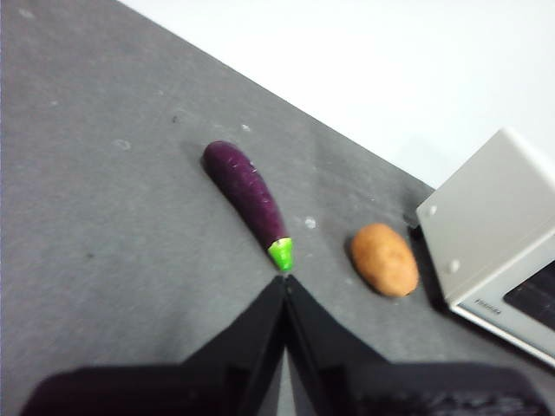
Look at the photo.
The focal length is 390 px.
1. What's the length of the vector from the potato at (x=383, y=258) to the eggplant at (x=247, y=199)? Use m. No need to be exact. Just the number.
0.16
2. What does the eggplant measure across? Use m. No need to be exact. Just the number.
0.04
3. What's the distance from my viewpoint to the potato? Use m. No need to be exact. Just the number.
0.44
